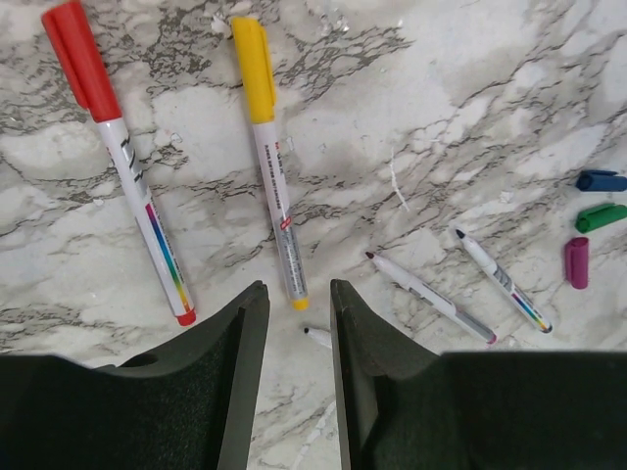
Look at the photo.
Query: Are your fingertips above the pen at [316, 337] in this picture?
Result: Yes.
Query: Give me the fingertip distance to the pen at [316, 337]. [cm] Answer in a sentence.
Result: The gap between the jaw tips and the pen at [316, 337] is about 8.2 centimetres.
